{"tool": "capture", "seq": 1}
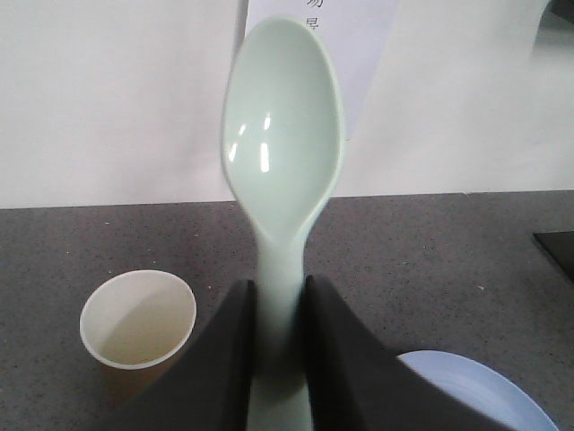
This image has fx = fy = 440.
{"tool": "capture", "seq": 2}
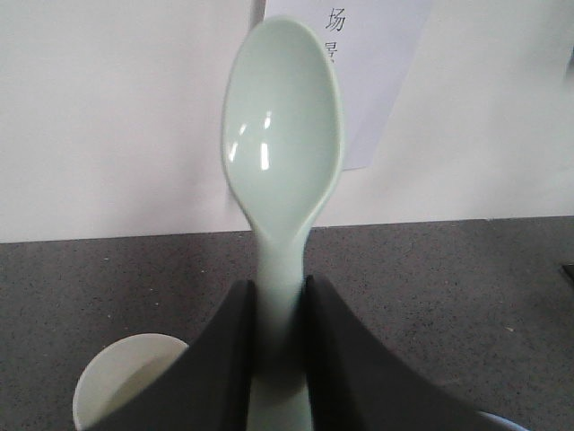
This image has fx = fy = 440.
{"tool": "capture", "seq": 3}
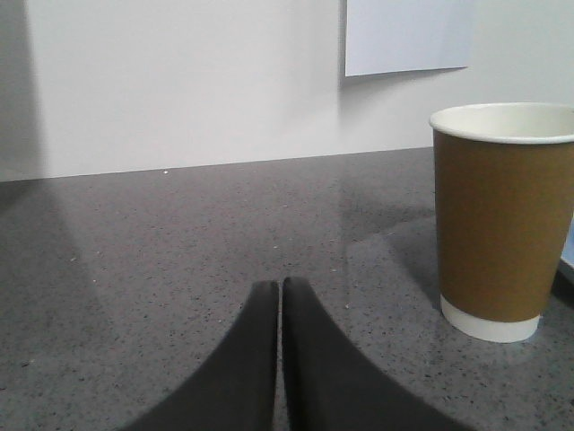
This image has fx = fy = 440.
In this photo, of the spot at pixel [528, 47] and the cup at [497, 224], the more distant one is the spot at pixel [528, 47].
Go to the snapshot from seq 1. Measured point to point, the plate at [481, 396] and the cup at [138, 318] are 36 cm apart.
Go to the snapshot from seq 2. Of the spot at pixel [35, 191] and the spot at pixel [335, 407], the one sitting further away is the spot at pixel [35, 191].
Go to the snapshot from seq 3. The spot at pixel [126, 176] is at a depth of 60 cm.
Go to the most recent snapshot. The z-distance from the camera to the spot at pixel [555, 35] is 63 cm.
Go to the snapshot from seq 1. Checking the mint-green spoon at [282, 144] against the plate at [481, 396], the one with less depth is the mint-green spoon.
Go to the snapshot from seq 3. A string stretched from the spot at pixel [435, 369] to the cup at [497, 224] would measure 8 cm.
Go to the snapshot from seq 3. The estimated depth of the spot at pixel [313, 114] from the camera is 64 cm.
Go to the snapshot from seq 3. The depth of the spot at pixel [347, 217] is 44 cm.
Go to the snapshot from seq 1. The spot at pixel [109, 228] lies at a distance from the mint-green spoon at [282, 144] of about 52 cm.
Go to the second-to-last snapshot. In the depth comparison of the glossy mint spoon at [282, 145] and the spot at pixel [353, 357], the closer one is the spot at pixel [353, 357].
